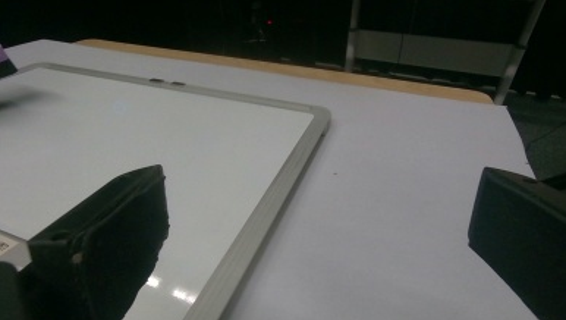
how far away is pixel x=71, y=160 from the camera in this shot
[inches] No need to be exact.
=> ~11 inches
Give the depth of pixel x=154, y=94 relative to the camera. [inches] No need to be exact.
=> ~15 inches
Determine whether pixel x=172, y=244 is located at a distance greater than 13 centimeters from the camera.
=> yes
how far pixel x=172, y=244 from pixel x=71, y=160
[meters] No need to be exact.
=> ~0.14 meters
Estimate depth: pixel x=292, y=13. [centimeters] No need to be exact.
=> ~195 centimeters
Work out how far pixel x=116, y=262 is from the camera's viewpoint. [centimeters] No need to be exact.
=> ~7 centimeters
